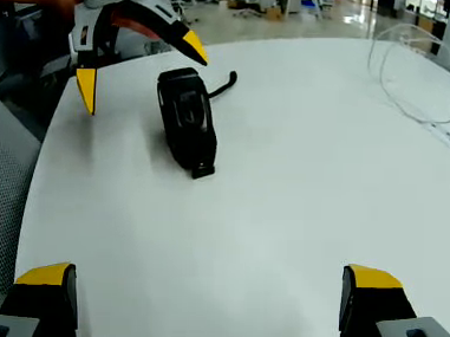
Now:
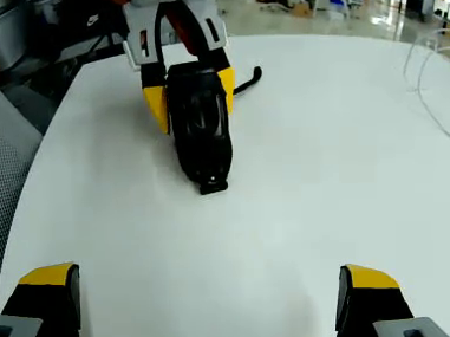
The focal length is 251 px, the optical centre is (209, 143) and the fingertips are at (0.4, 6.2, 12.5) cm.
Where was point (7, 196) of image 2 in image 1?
[12, 202]
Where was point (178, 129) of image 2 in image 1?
[169, 123]
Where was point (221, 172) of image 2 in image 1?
[208, 159]
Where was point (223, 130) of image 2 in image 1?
[208, 124]
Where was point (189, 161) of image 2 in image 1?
[180, 150]
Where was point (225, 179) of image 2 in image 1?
[212, 164]
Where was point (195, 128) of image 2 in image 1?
[185, 122]
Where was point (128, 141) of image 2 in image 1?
[123, 141]
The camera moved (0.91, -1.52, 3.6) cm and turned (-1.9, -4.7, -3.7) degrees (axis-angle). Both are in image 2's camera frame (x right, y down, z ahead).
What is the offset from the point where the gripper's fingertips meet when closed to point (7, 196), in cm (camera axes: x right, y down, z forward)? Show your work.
Same point in image 1: (12, 202)
Lens distortion: too large to triangulate
Depth ≈ 21.4 cm
Right of the camera ≈ -23.2 cm
Down from the camera ≈ 6.1 cm
From the fingertips = (right, down, depth) - fingertips = (-23.2, 6.1, 21.4) - (0.4, 6.2, 12.5) = (-23.6, -0.1, 8.9) cm
Between the fingers? no
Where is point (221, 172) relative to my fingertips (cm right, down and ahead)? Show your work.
Same point in image 1: (208, 159)
Lens distortion: small
With the camera's turn undone = (208, 159) rotated by (1.9, 4.7, 3.7) degrees = (228, 151)
Disparity in y = 151 - 172 = -21 px
Pixels from centre = 151 - 143 = 8 px
Depth = (focal length * move down - pixels from centre * move ahead) / disparity = (251 * (-1.52) - 8 * 3.6) / (-21) = (-381.52 - 28.8) / (-21) = -410.32 / (-21) = 19.5 cm
Right of the camera = (x - centre x) * depth / focal length = (221 - 209) * 19.5 / 251 = 0.9 cm
Down from the camera = (y - centre y) * depth / focal length = (172 - 143) * 19.5 / 251 = 2.3 cm
From the fingertips = (right, down, depth) - fingertips = (0.9, 2.3, 19.5) - (0.4, 6.2, 12.5) = (0.5, -3.9, 7.0) cm
Between the fingers? no
